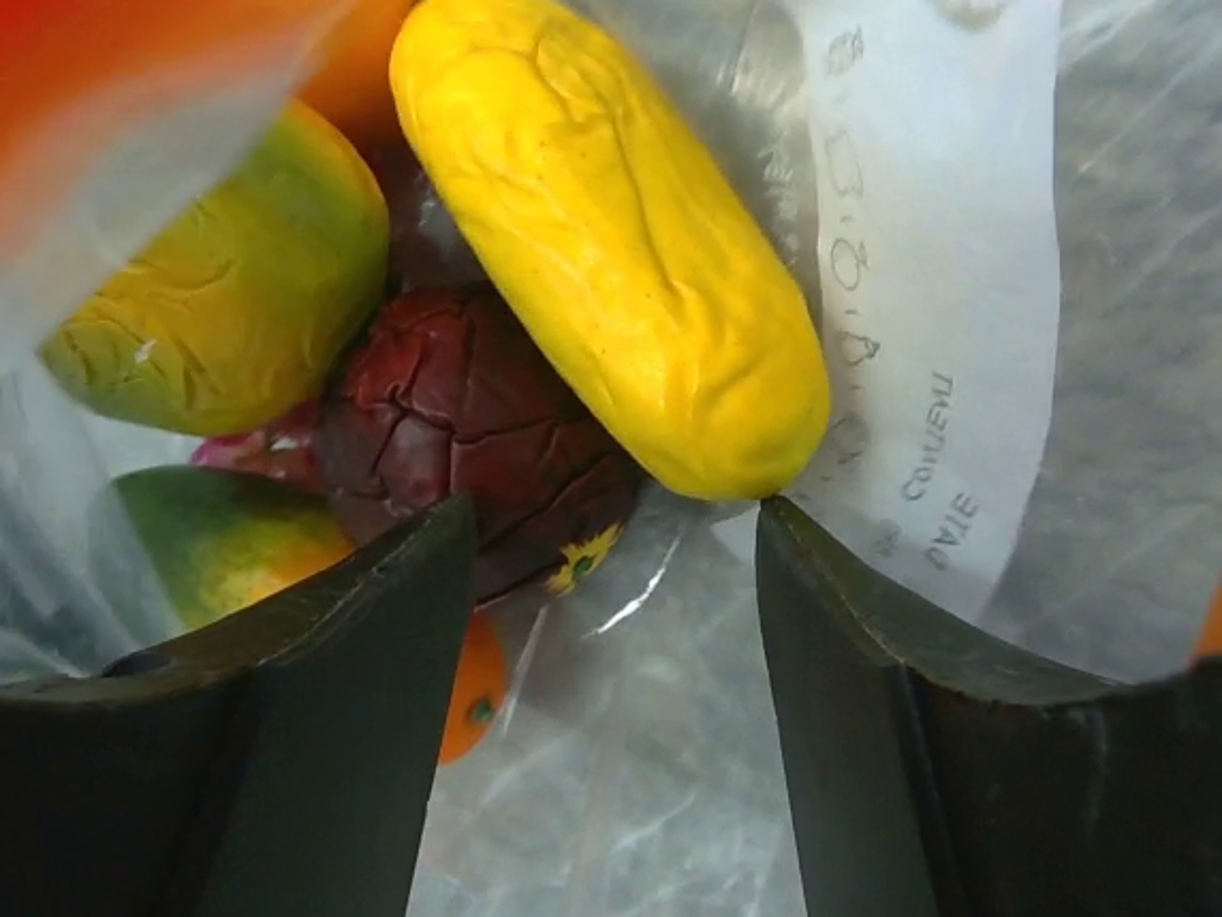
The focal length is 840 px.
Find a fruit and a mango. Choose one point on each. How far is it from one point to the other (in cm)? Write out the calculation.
Fruit: at (223, 330), depth ~ 15.4 cm
Mango: at (603, 219), depth ~ 13.6 cm
Gap across the image ~ 7.3 cm
Depth gap = 15.4 - 13.6 = 1.8 cm
Straight-line distance = sqrt(gap across the image**2 + depth gap**2) = sqrt(7.3**2 + 1.8**2) = 7.5 cm
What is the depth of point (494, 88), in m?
0.142
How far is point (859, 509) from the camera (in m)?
0.168
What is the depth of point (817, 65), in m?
0.164
